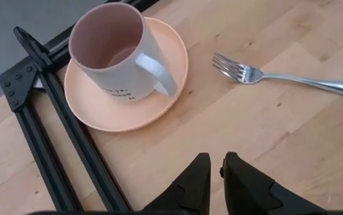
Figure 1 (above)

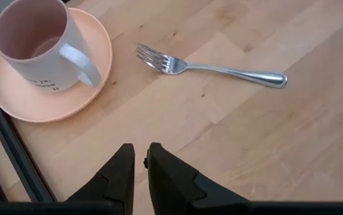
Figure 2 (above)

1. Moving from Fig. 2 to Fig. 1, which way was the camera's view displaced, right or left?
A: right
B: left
B
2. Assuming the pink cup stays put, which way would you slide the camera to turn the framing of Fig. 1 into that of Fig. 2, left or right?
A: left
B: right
B
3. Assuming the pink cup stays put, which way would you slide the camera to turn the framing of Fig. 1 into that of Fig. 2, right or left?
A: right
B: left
A
